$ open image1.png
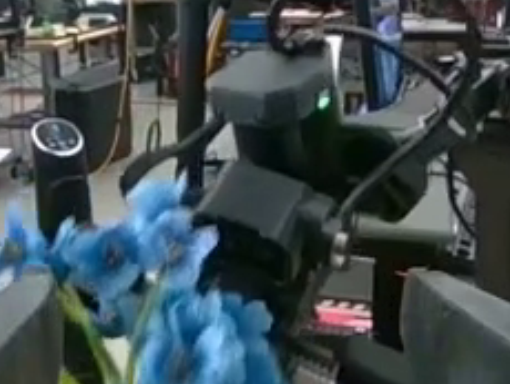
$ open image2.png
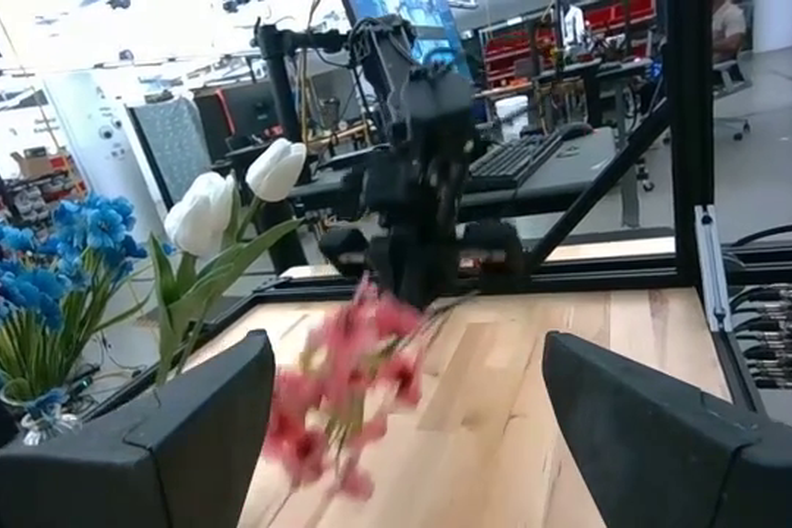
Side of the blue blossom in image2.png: left.
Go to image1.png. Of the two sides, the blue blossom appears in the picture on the left.
